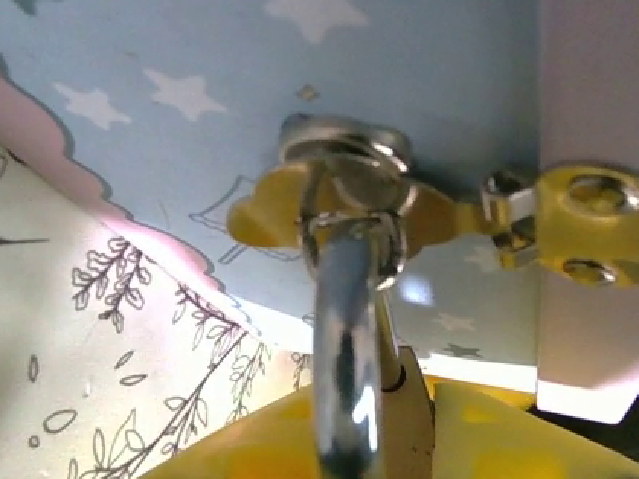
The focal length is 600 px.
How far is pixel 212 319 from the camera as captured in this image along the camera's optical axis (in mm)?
117

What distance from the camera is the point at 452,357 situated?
103mm

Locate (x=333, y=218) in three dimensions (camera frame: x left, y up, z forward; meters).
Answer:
(-0.001, 0.002, 0.059)

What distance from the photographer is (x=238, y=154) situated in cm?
6.3

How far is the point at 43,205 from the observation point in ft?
0.26

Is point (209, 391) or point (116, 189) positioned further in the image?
point (209, 391)

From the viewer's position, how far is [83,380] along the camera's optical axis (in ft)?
0.29

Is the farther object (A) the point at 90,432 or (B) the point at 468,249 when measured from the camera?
(A) the point at 90,432

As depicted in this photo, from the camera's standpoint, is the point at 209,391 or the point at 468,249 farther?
the point at 209,391

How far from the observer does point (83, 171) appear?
0.241 ft

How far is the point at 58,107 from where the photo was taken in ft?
0.20

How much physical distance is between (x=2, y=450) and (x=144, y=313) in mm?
27

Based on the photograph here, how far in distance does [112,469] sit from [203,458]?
0.03 m

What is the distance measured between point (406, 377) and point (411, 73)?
0.190ft

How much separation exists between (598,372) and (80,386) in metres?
0.07

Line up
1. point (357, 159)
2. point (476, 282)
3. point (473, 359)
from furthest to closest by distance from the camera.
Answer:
point (473, 359)
point (476, 282)
point (357, 159)

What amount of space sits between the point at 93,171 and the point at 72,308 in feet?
0.07

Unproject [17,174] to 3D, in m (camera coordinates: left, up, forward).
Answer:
(0.036, 0.008, 0.074)

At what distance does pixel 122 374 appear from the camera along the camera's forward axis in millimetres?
96

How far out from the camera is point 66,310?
84 millimetres

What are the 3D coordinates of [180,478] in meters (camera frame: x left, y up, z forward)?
(0.015, -0.027, 0.070)

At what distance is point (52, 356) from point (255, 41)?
0.182ft

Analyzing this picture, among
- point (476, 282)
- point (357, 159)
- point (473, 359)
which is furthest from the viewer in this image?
point (473, 359)
